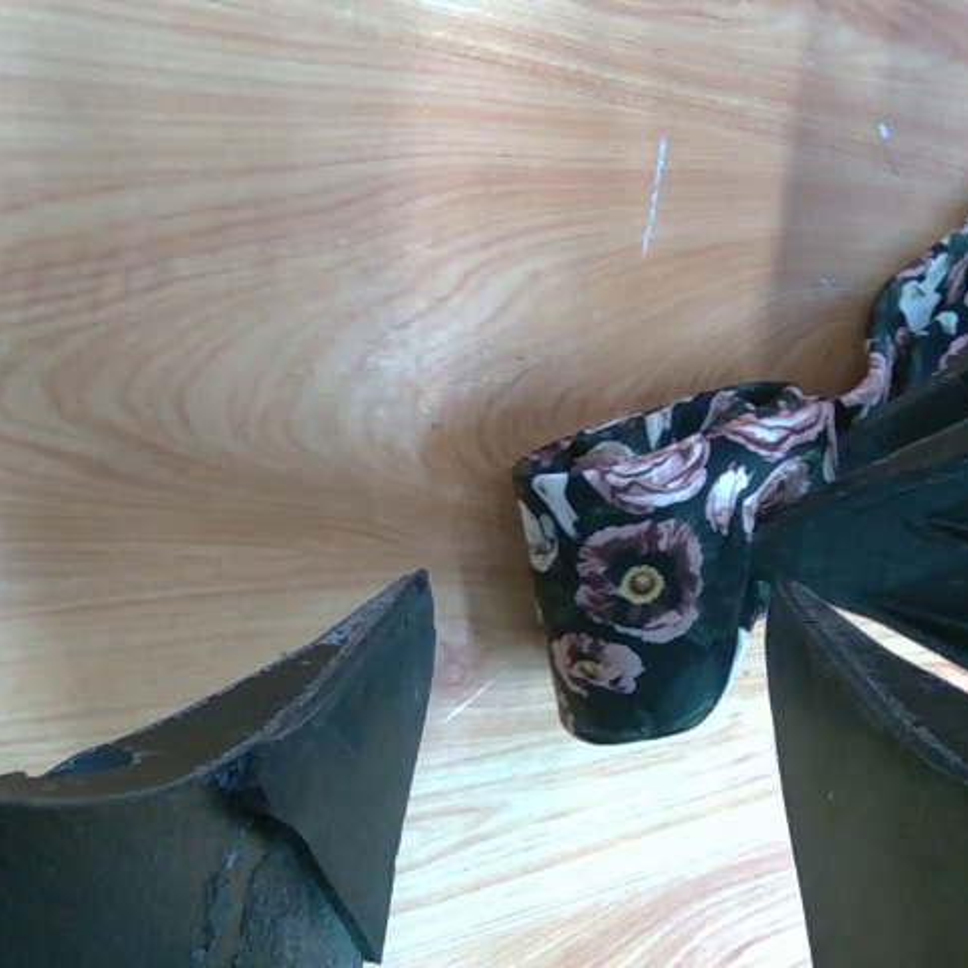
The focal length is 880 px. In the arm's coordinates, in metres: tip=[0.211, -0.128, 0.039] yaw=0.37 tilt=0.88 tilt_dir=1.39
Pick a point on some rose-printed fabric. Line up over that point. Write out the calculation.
Rose-printed fabric: at (648, 493)
Where the gripper would land: (600, 594)
Gap right in the image ≈ 0.005 m
Gap up in the image ≈ 0.018 m
Image right, in the arm's axes = (cos(yaw), sin(yaw)) = (cos(0.37), sin(0.37)) = (0.932, 0.362)
Image up, in the arm's axes = (-sin(yaw), cos(yaw)) = (-0.362, 0.932)
Move = gap right × image right + gap up × image up = 0.005 × (0.932, 0.362) + 0.018 × (-0.362, 0.932) = (-0.002, 0.019) m
New position = tip + move = (0.211, -0.128) + (-0.002, 0.019) = (0.209, -0.109) m
Distance to move = √((-0.002)² + 0.019²) = 0.019 m
Lined up before moving (within 0.02 m)? 0.019 < 0.02, so yes
